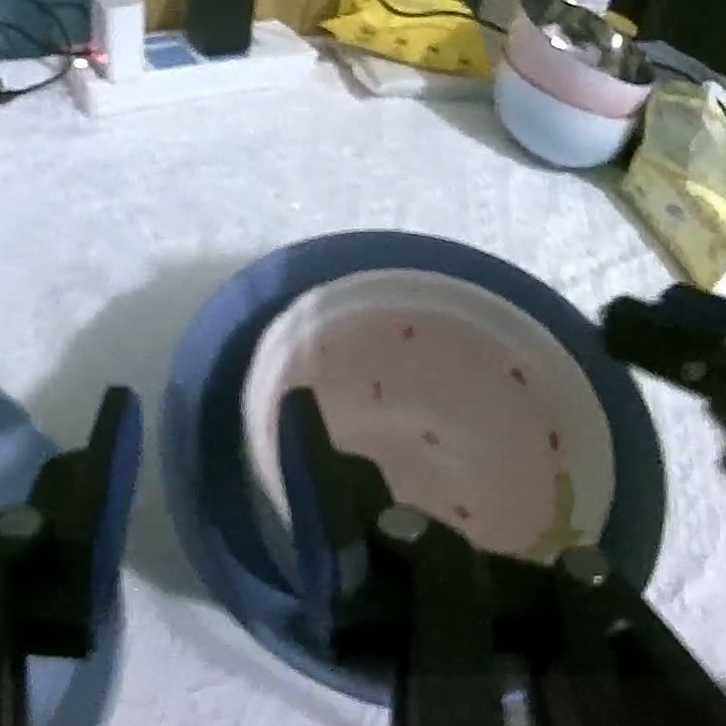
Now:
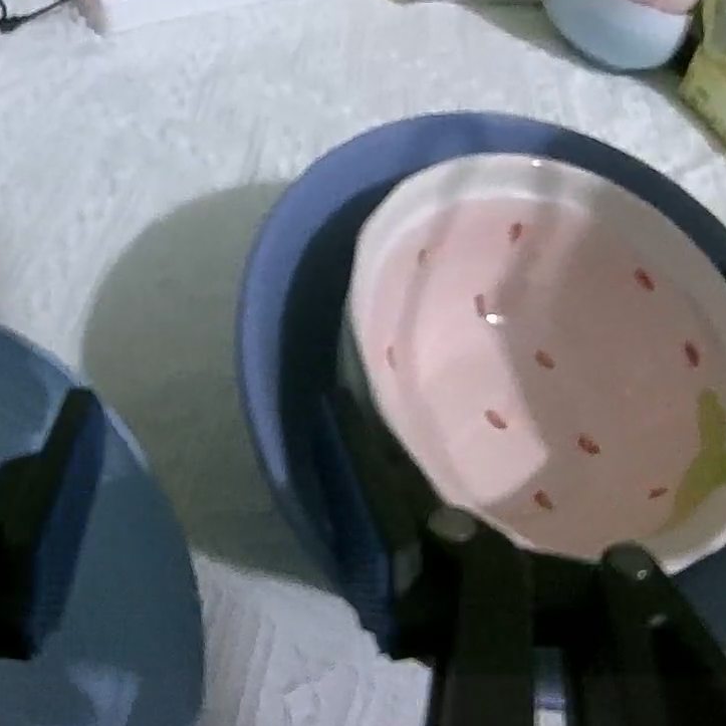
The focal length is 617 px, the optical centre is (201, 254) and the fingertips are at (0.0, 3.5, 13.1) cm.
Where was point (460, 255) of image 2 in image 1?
[361, 349]
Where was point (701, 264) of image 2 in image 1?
[570, 368]
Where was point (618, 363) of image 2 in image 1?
[487, 444]
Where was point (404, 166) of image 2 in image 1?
[317, 274]
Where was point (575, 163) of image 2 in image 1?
[468, 279]
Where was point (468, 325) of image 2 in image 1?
[365, 407]
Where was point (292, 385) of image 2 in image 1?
[206, 447]
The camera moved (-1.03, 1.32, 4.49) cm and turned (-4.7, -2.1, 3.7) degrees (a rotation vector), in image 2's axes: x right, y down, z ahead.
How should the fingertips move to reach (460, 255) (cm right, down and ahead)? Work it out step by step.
Same point in image 1: (361, 349)
Lens distortion: too large to triangulate
Depth by eye ≈ 16.8 cm
Right of the camera ≈ 7.5 cm
Down from the camera ≈ 0.0 cm
Offset = (right, down, depth) - fingertips = (7.5, 0.0, 16.8) - (0.0, 3.5, 13.1) = (7.5, -3.5, 3.7) cm
Between the fingers? no
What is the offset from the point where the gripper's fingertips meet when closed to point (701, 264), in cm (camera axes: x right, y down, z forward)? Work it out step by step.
Same point in image 1: (570, 368)
Lens distortion: too large to triangulate
Depth by eye ≈ 13.5 cm
Right of the camera ≈ 14.5 cm
Down from the camera ≈ 0.3 cm
Offset = (right, down, depth) - fingertips = (14.5, 0.3, 13.5) - (0.0, 3.5, 13.1) = (14.5, -3.2, 0.4) cm
Between the fingers? no
